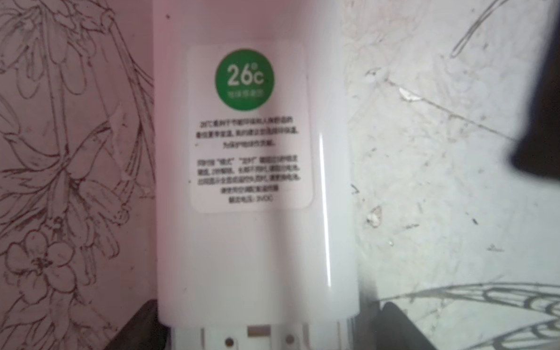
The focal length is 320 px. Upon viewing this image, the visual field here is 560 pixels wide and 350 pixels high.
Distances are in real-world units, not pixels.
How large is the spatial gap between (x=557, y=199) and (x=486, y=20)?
0.187 feet

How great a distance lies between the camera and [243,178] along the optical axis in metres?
0.09

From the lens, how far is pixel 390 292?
10.3 centimetres

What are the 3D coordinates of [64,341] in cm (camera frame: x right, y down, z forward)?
(-6.7, 4.8, 10.2)

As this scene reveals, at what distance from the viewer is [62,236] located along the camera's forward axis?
0.331 ft

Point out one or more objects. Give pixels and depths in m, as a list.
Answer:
- remote [250, 157]: 0.084 m

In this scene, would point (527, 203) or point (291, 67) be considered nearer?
point (291, 67)

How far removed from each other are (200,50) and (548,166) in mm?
111

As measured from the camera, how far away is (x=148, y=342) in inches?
3.41

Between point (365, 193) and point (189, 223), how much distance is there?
0.177ft

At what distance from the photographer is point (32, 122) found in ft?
0.33

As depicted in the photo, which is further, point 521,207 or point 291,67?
point 521,207

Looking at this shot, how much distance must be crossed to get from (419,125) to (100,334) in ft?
0.38

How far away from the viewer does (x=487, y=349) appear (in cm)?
10.4

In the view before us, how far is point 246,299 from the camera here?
0.09 meters

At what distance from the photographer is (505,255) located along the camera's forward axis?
0.10m

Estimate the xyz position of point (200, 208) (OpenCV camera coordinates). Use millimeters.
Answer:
(-21, 8, 85)
